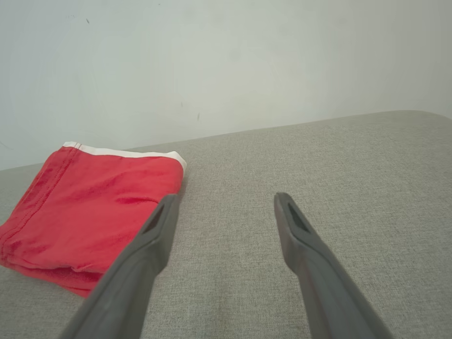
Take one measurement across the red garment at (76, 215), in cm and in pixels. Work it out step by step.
Actual size ≈ 16.3 cm
Edge pixels: (25, 274), (132, 152)
Size in the image = √((132 − 25)² + (274 − 152)²) = 162 px
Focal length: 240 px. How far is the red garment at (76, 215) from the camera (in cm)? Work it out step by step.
Depth = focal length × actual size ÷ size in the image = 240 × 16.3 ÷ 162 = 24.1 cm
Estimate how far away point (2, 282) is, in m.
0.22
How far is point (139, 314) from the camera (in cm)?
6.9
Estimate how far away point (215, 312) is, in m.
0.17
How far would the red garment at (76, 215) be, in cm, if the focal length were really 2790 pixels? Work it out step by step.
Depth = focal length × actual size ÷ size in the image = 2790 × 16.3 ÷ 162 = 280.7 cm
